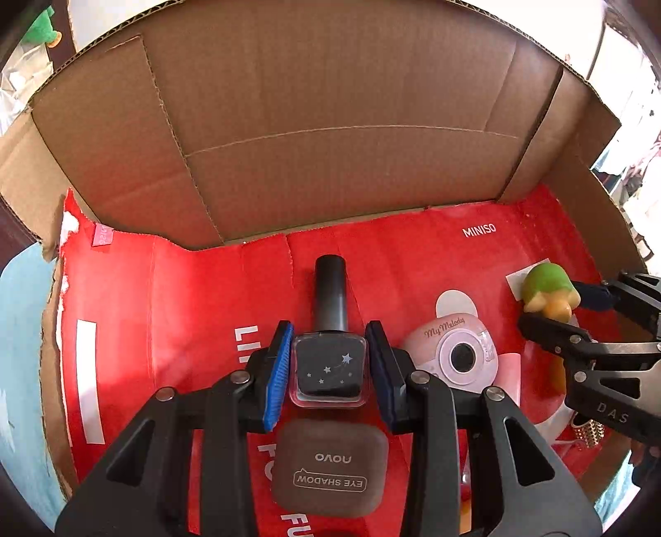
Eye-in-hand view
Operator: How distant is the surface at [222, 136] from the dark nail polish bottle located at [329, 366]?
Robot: about 4.2 inches
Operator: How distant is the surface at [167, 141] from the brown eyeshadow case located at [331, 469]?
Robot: about 5.9 inches
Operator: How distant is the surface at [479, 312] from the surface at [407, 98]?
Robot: about 5.0 inches
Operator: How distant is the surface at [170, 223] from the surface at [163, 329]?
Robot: about 2.3 inches
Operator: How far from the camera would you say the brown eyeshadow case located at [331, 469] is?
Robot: about 3.1 inches
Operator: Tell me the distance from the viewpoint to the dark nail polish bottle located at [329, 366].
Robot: about 3.9 inches
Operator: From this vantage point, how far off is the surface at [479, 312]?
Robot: about 5.4 inches
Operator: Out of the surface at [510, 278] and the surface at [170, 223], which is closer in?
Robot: the surface at [170, 223]
